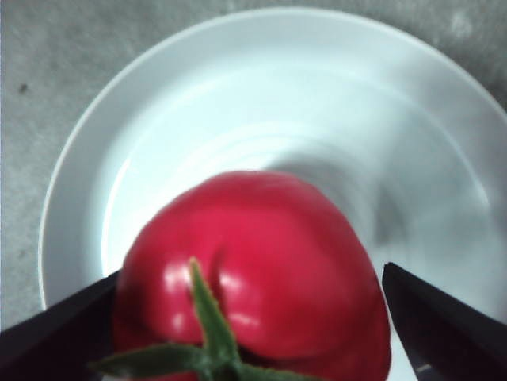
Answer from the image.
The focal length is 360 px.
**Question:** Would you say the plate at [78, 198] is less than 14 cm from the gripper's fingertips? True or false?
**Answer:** True.

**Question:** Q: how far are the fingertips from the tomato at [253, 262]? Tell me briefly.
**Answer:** The tomato at [253, 262] lies roughly 48 mm from the fingertips.

